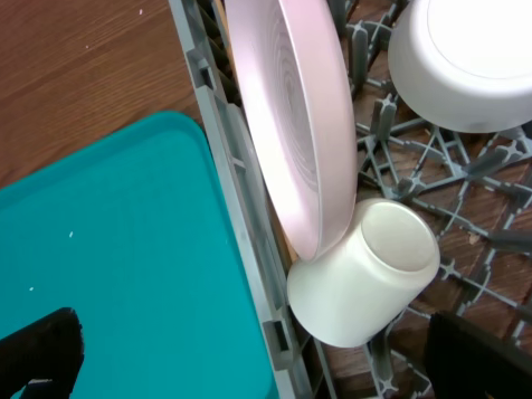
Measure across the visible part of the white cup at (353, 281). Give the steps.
Real size ~ 9.4 cm
Edge pixels: (305, 328), (420, 218)
Size in pixels = sqrt((420 - 305)**2 + (328 - 218)**2) = 159 px
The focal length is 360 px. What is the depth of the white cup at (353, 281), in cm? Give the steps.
Distance from the camera = focal length * real size / size in pixels = 360 * 9.4 / 159 = 21.3 cm
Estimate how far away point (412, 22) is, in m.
0.220
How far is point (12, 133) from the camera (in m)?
0.432
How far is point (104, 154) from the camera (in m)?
0.382
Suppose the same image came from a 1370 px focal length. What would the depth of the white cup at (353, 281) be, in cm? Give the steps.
Distance from the camera = focal length * real size / size in pixels = 1370 * 9.4 / 159 = 81.0 cm
